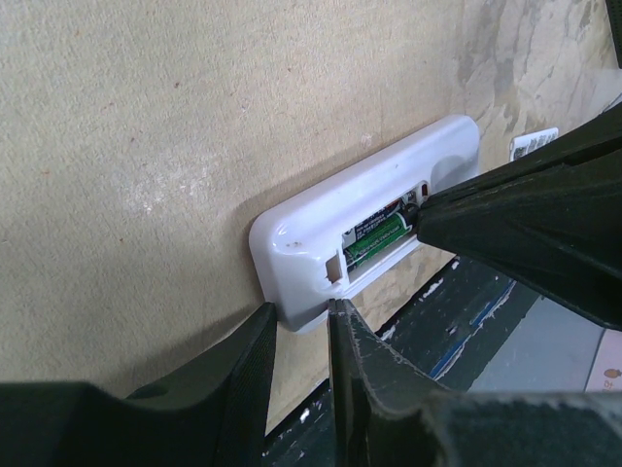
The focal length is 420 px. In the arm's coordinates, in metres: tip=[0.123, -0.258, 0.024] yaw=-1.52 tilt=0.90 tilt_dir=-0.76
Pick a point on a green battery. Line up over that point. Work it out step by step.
Green battery: pixel (397, 226)
Spot straight below the gripper: (307, 305)
Gap right in the image ≈ 0.045 m
Gap up in the image ≈ 0.022 m
Image right, in the arm's axes = (cos(yaw), sin(yaw)) = (cos(-1.52), sin(-1.52)) = (0.051, -0.999)
Image up, in the arm's axes = (-sin(yaw), cos(yaw)) = (0.999, 0.051)
Move = gap right * image right + gap up * image up = 0.045 * (0.051, -0.999) + 0.022 * (0.999, 0.051) = (0.024, -0.044) m
New position = tip + move = (0.123, -0.258) + (0.024, -0.044) = (0.147, -0.302) m
Length of the move = sqrt(0.024^2 + (-0.044)^2) = 0.050 m
Lined up already (within 0.02 m)? 0.050 >= 0.02, so no
